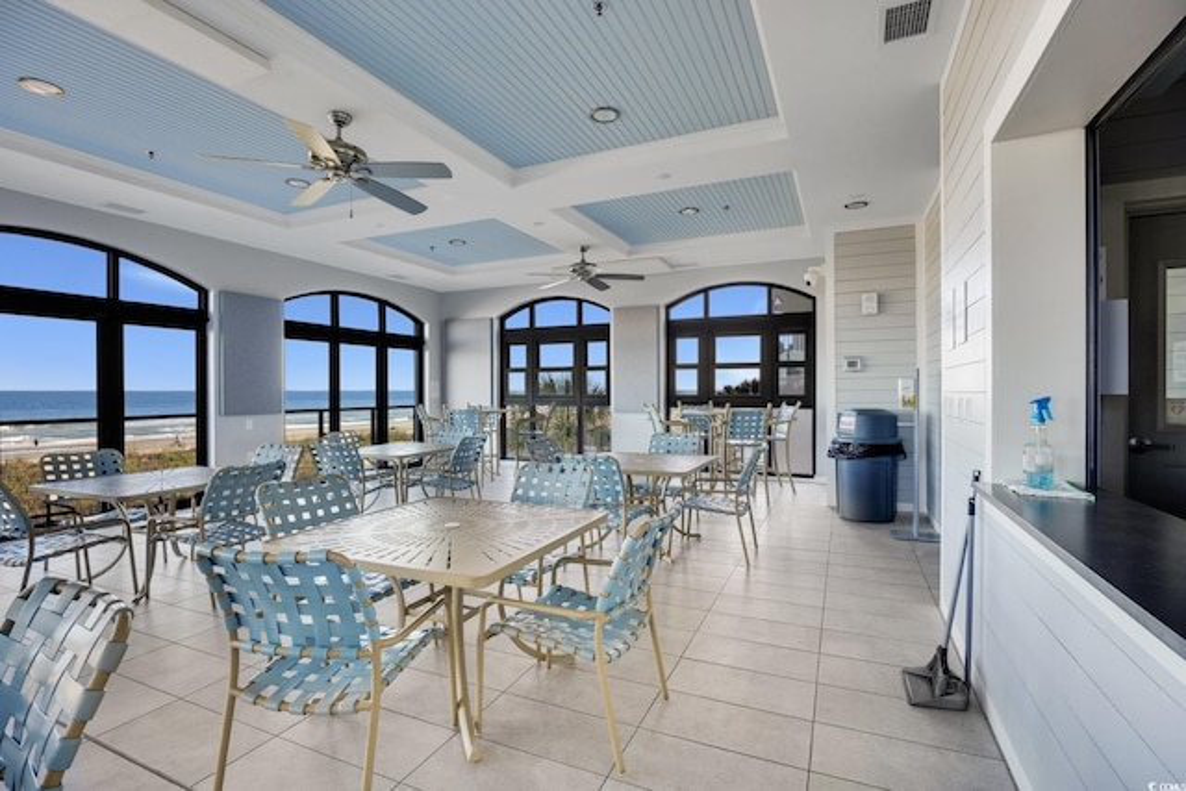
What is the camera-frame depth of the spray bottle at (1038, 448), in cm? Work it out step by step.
Edge pixels: (1037, 397), (1039, 489)
Actual size parallel to the image plane ≈ 33.4 cm
Apparent size = √((1039 - 1037)² + (489 - 397)²) = 92 px
Focal length ≈ 570 px
Depth = focal length · actual size / apparent size = 570 · 33.4 / 92 = 206.9 cm
